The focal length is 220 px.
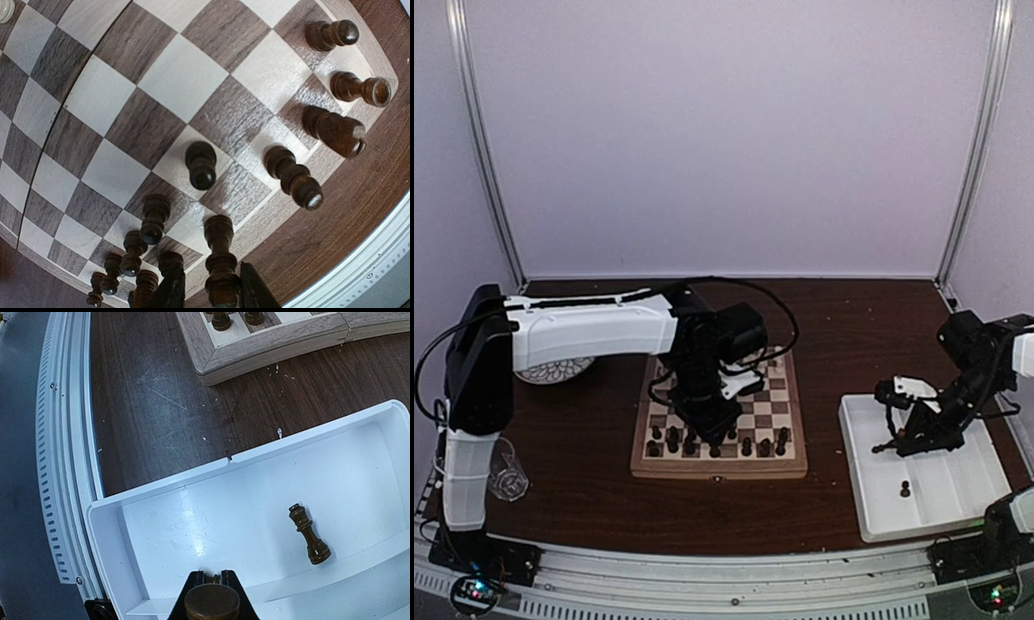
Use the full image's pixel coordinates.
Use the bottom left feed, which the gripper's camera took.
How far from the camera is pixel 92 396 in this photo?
0.760ft

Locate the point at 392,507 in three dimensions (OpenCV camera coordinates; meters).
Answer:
(0.153, 0.036, 0.133)

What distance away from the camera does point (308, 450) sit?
0.523 feet

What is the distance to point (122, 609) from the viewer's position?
15.8 cm

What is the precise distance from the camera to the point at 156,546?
18.6 centimetres

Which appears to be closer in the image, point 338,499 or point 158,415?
point 338,499

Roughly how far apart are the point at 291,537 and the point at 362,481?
0.243 feet

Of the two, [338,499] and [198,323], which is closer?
[338,499]

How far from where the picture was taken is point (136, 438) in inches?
8.12

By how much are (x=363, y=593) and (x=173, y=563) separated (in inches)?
6.84

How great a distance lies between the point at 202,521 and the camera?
0.580 feet

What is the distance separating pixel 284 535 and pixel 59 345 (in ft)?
1.386

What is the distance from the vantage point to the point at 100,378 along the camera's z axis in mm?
231

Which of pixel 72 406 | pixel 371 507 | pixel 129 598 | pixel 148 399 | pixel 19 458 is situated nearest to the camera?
pixel 371 507

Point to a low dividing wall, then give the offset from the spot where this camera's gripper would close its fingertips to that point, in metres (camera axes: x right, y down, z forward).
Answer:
(359, 569), offset (0.105, 0.020, 0.024)

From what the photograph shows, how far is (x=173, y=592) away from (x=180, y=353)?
23.3cm

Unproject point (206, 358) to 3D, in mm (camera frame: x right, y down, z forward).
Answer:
(-1, -88, 167)

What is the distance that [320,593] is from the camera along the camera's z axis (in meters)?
0.143
